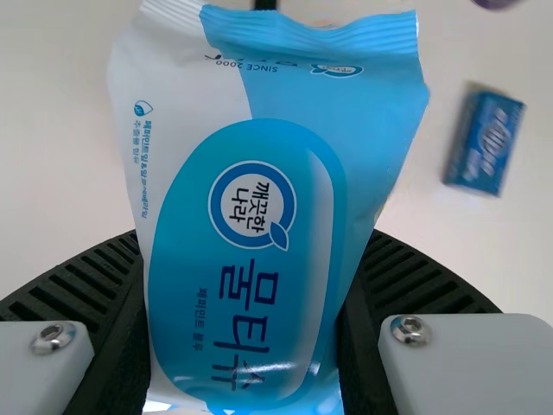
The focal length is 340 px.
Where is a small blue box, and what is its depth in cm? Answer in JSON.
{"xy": [486, 142], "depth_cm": 25.7}
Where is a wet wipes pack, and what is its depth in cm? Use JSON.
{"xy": [251, 260], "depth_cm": 7.6}
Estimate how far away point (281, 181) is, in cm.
7.3
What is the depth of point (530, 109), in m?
0.29
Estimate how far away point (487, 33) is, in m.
0.28
